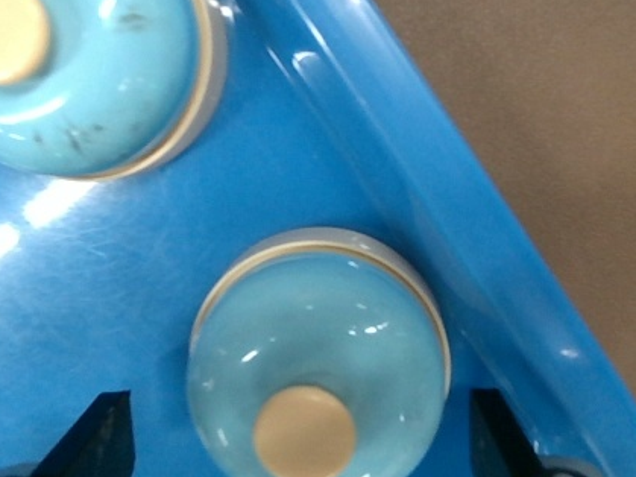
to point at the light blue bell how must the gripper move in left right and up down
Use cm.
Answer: Adjust 0.6 cm right and 3.2 cm up.
